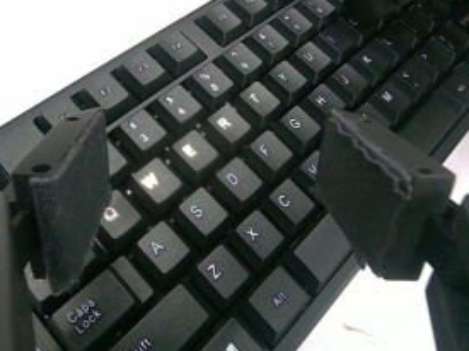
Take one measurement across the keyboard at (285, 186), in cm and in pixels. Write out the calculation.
Physical size ≈ 13.1 cm
Edges: (182, 17), (346, 284)
Size in the image = √((346 − 182)² + (284 − 17)²) = 313 px
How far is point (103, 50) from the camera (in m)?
0.18
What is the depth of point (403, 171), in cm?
7.7
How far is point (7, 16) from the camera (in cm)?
17.8
